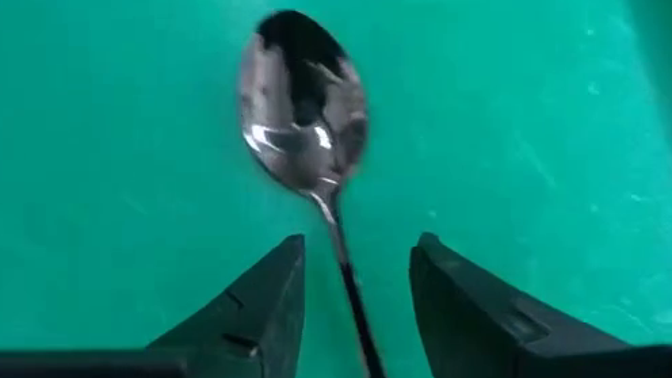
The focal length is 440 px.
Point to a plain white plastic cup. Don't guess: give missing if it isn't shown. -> missing
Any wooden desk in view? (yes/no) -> no
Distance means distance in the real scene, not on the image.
How far is pixel (552, 221) located from pixel (645, 77)? -> approximately 2.3 inches
